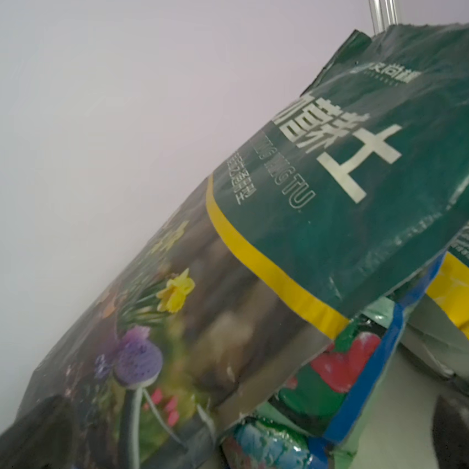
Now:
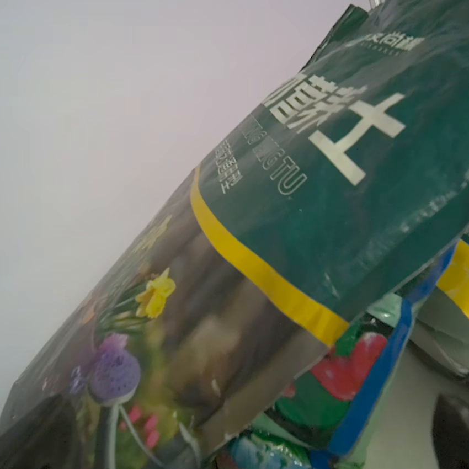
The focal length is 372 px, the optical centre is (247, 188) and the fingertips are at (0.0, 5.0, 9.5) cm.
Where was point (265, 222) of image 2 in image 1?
[277, 231]
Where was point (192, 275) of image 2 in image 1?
[210, 275]
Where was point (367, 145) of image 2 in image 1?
[368, 169]
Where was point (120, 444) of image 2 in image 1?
[143, 423]
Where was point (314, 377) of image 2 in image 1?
[314, 371]
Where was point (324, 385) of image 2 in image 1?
[323, 378]
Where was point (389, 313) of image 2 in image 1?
[383, 315]
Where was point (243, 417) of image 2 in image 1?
[255, 399]
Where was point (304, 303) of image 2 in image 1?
[311, 302]
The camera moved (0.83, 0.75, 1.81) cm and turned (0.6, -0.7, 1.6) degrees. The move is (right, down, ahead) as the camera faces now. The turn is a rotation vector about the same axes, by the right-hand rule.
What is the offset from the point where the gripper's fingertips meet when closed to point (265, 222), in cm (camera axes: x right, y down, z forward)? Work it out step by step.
Match in image 1: (277, 231)
Lens distortion: small
Corrected for the turn = (277, 231) rotated by (-0.6, 0.7, -1.6) degrees = (283, 234)
Shift in x = 283 − 265 = 18 px
Pixels from centre = 283 − 247 = 36 px
Depth = (focal length × move right − pixels from centre × move ahead) ÷ shift = (372 × 0.83 − 36 × 1.81) ÷ 18 = (308.76 − 65.16) ÷ 18 = 243.6 ÷ 18 = 13.5 cm
Right of the camera = (x − centre x) × depth ÷ focal length = (265 − 247) × 13.5 ÷ 372 = 0.7 cm
Down from the camera = (y − centre y) × depth ÷ focal length = (222 − 188) × 13.5 ÷ 372 = 1.2 cm
Offset = (right, down, depth) − fingertips = (0.7, 1.2, 13.5) − (0.0, 5.0, 9.5) = (0.7, -3.8, 4.0) cm
Would closing now pinch that exact spot? no
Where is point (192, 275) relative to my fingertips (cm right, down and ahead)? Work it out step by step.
Match in image 1: (210, 275)
Lens distortion: small
Corrected for the turn = (210, 275) rotated by (-0.6, 0.7, -1.6) degrees = (217, 280)
Shift in x = 217 − 192 = 25 px
Pixels from centre = 217 − 247 = -30 px
Depth = (focal length × move right − pixels from centre × move ahead) ÷ shift = (372 × 0.83 − (-30) × 1.81) ÷ 25 = (308.76 − (-54.3)) ÷ 25 = 363.06 ÷ 25 = 14.5 cm
Right of the camera ≈ -2.2 cm
Down from the camera ≈ 3.1 cm
Offset = (right, down, depth) − fingertips = (-2.2, 3.1, 14.5) − (0.0, 5.0, 9.5) = (-2.2, -1.9, 5.0) cm
Would closing now pinch that exact spot? no
